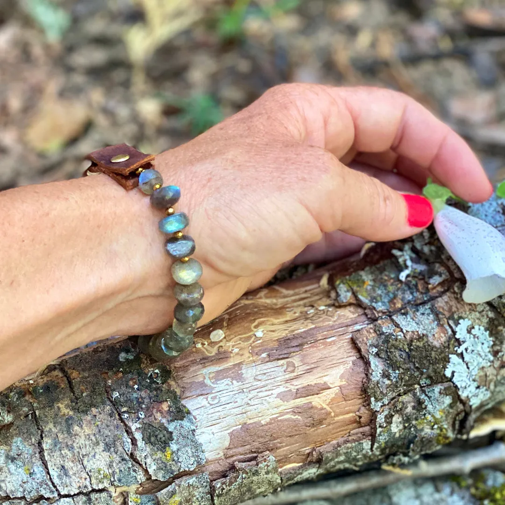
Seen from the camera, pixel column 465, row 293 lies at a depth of 12.0 inches.
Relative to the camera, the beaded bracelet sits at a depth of 11.0 inches.
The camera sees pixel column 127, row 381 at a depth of 11.2 inches.
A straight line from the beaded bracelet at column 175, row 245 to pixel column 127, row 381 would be 2.1 inches long.
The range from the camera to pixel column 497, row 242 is 12.1 inches.
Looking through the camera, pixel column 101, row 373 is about 11.2 inches away.
